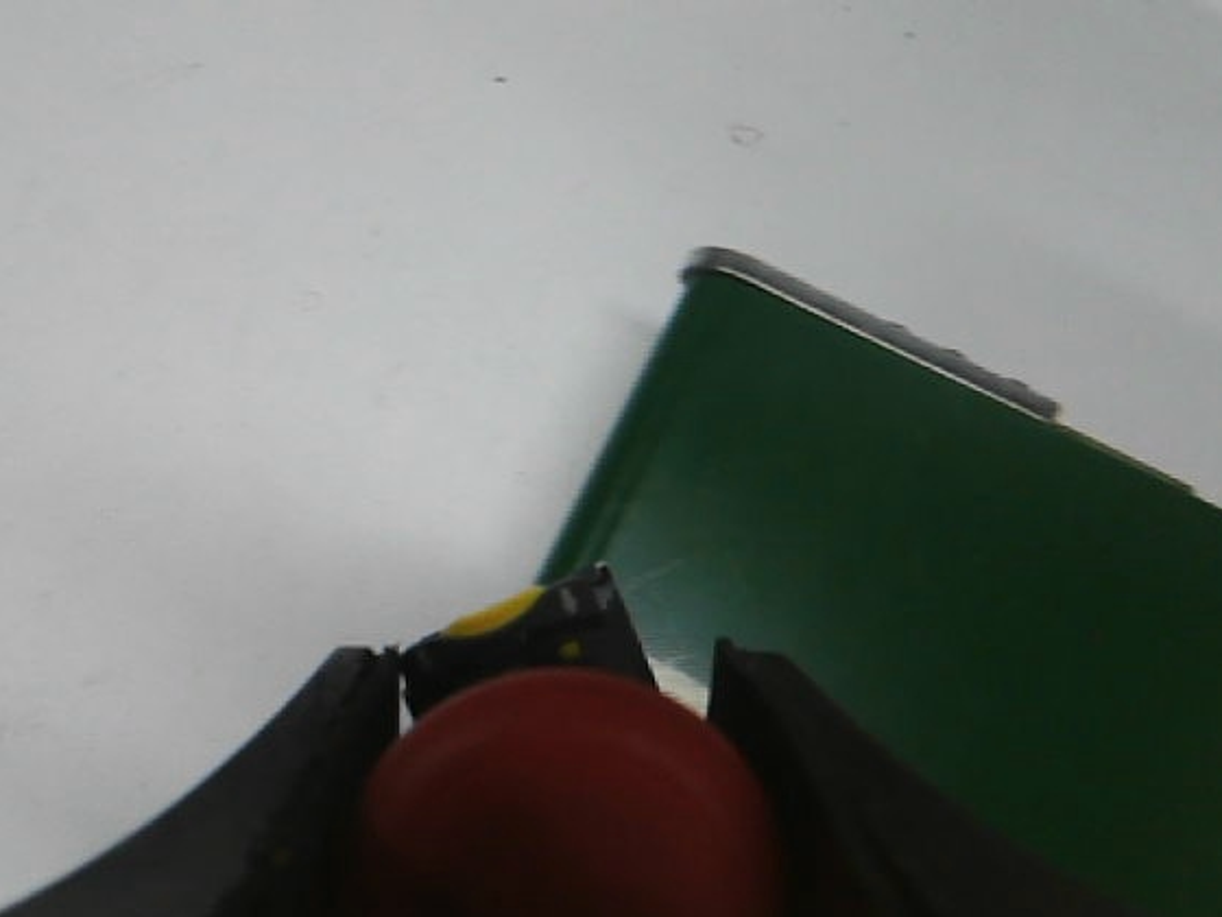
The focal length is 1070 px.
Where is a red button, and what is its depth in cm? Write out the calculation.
Pixel: (566, 852)
Edge pixels: (358, 858), (773, 858)
Size in the image = 773 - 358 = 415 px
Real size ≈ 3.7 cm
Distance from the camera = focal length · real size / size in the image = 1070 · 3.7 / 415 = 9.5 cm
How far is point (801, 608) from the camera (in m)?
0.210
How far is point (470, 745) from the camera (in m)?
0.096
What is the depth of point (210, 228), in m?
0.289
